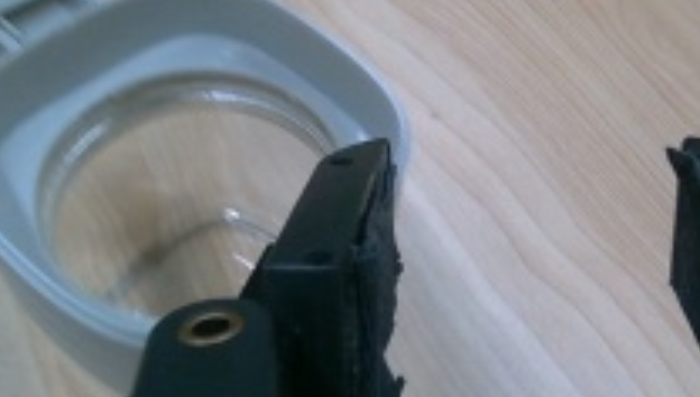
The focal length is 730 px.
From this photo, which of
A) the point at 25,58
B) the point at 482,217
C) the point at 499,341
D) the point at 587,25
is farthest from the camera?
the point at 587,25

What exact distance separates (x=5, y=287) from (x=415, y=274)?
0.124m

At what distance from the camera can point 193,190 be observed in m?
0.261

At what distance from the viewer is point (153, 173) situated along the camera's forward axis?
0.263m

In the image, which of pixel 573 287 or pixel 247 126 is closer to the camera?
pixel 573 287

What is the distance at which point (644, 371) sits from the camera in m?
0.237

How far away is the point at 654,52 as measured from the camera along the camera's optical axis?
31.5cm

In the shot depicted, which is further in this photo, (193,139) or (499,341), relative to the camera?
(193,139)

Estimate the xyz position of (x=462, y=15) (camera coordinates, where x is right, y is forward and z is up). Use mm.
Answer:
(50, 316, 81)

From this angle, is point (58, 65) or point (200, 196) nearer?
point (58, 65)

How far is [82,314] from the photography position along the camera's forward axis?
12.2 centimetres

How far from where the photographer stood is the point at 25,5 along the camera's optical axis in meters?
0.160

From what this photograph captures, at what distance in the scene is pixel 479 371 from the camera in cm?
23.4

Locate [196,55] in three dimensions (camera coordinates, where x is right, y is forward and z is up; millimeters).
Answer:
(-35, 176, 33)

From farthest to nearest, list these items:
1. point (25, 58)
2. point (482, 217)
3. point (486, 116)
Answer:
point (486, 116) > point (482, 217) > point (25, 58)

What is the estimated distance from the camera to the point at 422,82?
0.294 meters

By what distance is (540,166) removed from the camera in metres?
0.278

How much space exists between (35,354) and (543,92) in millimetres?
203

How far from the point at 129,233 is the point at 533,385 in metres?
0.138

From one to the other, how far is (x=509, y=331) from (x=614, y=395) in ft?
0.130

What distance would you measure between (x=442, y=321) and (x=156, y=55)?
12.5 cm

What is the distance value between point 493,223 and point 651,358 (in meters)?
0.071

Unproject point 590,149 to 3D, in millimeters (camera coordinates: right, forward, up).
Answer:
(97, 283, 19)
